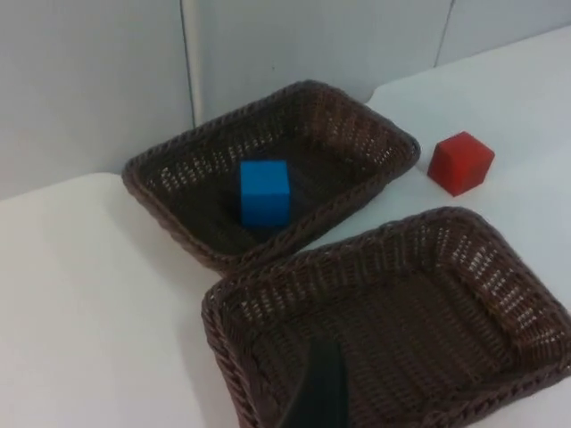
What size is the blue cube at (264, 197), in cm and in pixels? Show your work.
Actual span ≈ 6.9 cm
Edge pixels: (264, 160), (264, 226)
Span in pixels = 226 − 160 = 66 px
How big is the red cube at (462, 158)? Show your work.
Actual span ≈ 6.8 cm
Edge pixels: (442, 185), (478, 140)
Span in pixels = √((478 − 442)² + (185 − 140)²) = 58 px
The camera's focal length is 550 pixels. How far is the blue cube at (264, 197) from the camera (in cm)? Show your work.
Depth = focal length × actual span ÷ span in pixels = 550 × 6.9 ÷ 66 = 57.5 cm
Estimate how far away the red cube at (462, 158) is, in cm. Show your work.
Depth = focal length × actual span ÷ span in pixels = 550 × 6.8 ÷ 58 = 64.5 cm
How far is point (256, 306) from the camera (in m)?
0.502
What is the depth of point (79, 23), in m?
0.535
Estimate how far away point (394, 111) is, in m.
0.772
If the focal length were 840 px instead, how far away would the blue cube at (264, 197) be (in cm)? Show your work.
Depth = focal length × actual span ÷ span in pixels = 840 × 6.9 ÷ 66 = 87.8 cm
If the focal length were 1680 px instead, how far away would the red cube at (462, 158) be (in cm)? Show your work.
Depth = focal length × actual span ÷ span in pixels = 1680 × 6.8 ÷ 58 = 197.0 cm
